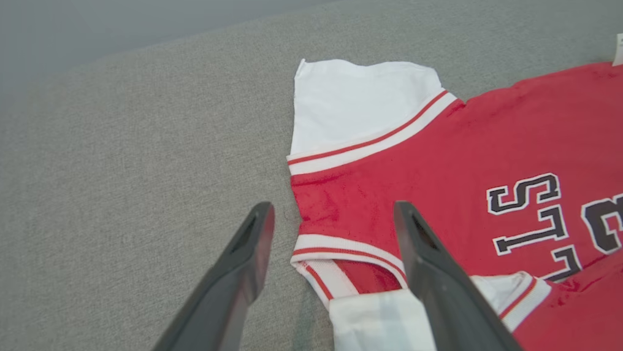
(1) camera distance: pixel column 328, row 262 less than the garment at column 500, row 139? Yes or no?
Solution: Yes.
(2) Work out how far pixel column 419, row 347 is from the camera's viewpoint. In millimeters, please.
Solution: 168 mm.
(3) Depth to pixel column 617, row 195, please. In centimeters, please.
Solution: 21.3 cm.
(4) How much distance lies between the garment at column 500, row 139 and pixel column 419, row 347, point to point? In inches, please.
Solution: 7.1 in.
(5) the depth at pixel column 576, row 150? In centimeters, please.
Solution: 23.2 cm.
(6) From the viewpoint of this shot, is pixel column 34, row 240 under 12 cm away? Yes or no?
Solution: No.
